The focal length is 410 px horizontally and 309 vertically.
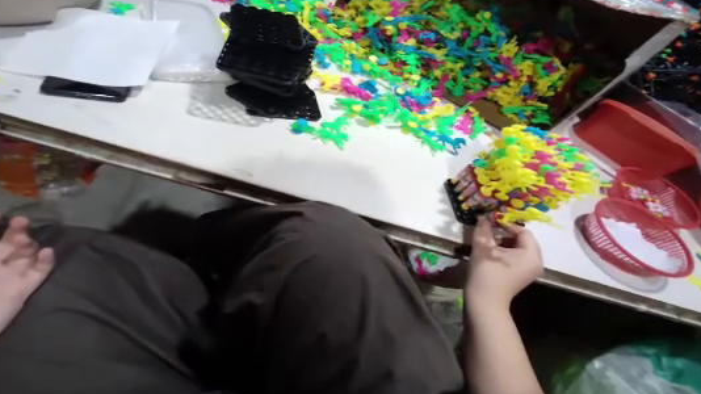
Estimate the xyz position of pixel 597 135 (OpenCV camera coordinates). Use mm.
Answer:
(466, -156, 745)

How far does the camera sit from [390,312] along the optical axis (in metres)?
0.351

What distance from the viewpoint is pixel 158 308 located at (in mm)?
483

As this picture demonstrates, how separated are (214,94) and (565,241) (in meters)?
0.510

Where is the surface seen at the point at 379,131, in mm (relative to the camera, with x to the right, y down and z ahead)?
(42, -124, 556)

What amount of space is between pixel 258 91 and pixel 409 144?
22.3 cm

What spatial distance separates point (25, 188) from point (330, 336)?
0.918 meters

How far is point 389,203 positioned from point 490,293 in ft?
0.504

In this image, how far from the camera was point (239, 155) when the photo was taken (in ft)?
1.487

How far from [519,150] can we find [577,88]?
40.5cm

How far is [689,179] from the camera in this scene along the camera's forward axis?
2.487ft

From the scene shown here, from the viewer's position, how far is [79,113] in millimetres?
421

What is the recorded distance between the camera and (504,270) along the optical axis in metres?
0.422

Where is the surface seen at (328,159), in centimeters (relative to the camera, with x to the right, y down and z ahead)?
(-2.6, -6.3, 49.2)

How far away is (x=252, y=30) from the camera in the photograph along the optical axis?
0.417 meters

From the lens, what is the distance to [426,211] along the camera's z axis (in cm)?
49.2

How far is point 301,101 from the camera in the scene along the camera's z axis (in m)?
0.508
